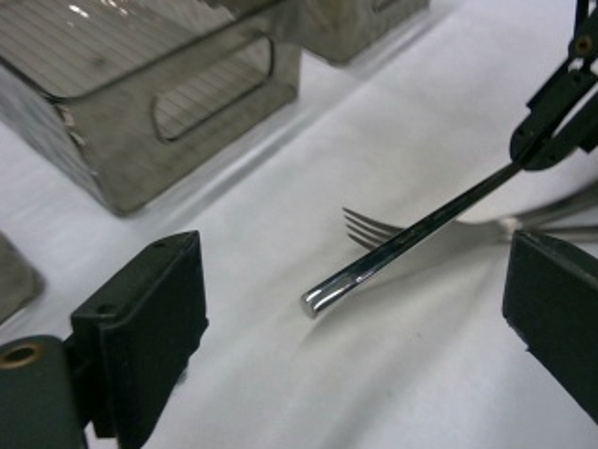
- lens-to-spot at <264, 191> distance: 23.7 cm
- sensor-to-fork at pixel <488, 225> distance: 21.0 cm
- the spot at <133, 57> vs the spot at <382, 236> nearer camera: The spot at <382, 236>
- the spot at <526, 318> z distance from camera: 8.7 cm
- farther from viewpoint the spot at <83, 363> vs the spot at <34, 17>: The spot at <34, 17>
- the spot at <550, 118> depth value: 15.2 cm
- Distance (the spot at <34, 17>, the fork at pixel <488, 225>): 36.8 cm
